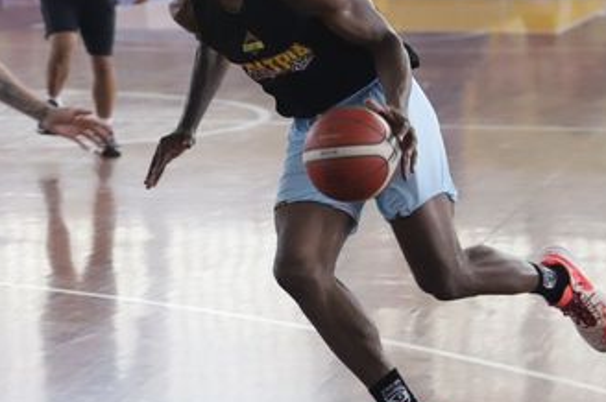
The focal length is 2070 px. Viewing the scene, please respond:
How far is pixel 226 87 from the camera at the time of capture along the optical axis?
15.4 meters

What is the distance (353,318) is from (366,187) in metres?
0.40

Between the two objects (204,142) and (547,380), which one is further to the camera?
(204,142)

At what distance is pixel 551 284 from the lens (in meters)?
6.43

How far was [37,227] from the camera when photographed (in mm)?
9632

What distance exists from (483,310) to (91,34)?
4932 millimetres

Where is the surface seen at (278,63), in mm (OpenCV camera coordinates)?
(-67, -374, 5626)

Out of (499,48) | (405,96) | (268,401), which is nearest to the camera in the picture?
(405,96)

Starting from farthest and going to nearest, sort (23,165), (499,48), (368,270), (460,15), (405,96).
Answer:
(460,15) → (499,48) → (23,165) → (368,270) → (405,96)

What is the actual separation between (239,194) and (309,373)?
3724 millimetres

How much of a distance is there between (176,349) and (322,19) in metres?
2.04

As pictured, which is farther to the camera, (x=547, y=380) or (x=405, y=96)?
(x=547, y=380)

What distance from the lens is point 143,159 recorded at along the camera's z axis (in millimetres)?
11739

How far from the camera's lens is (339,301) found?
566 cm

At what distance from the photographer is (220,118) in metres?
13.6

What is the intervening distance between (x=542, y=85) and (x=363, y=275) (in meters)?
7.14

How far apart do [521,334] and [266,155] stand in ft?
15.1

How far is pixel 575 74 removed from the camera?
1616 cm

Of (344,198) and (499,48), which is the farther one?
(499,48)

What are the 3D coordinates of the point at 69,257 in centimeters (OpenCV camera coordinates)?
(-101, 24, 893)

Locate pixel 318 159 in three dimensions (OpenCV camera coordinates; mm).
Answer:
(42, -111, 5561)

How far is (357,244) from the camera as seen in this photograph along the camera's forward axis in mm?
9225

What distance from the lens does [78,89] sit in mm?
15063
